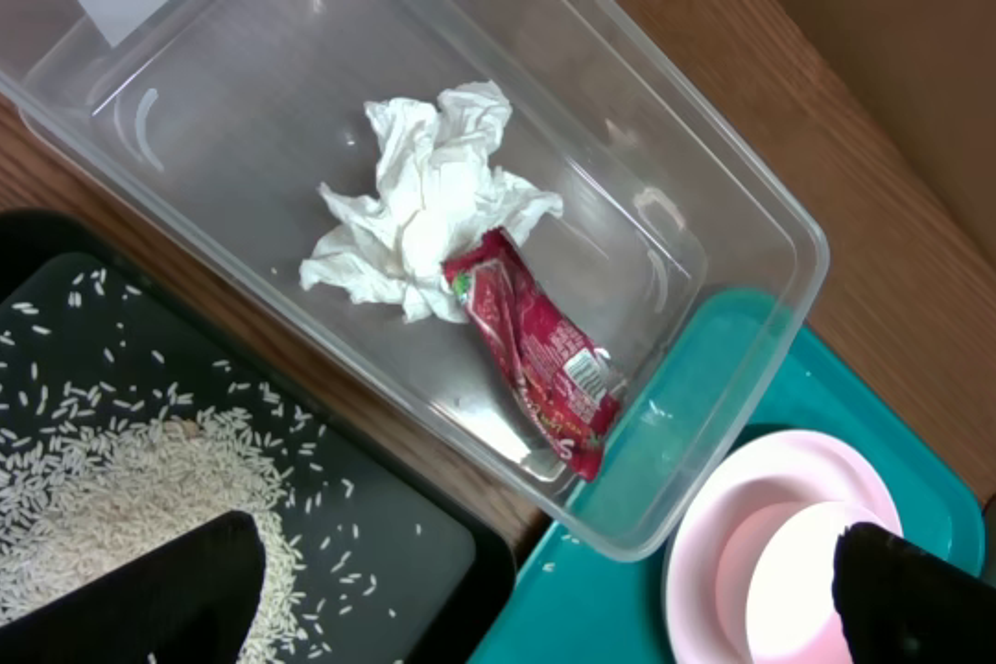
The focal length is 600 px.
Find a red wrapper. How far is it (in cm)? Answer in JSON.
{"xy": [546, 356], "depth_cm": 31.3}
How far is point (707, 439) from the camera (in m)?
0.268
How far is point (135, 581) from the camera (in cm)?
6.8
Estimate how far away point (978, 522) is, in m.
0.443
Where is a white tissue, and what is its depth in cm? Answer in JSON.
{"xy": [449, 200], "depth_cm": 27.6}
